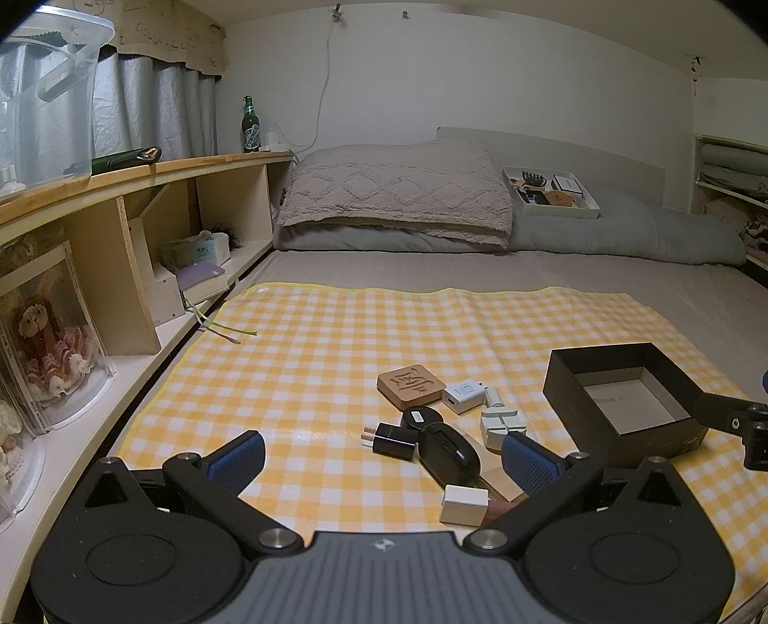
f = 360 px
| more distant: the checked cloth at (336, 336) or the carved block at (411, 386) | checked cloth |
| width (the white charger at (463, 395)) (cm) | 3.9 |
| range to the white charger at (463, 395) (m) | 0.448 |
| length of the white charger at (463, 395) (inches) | 2.2 |
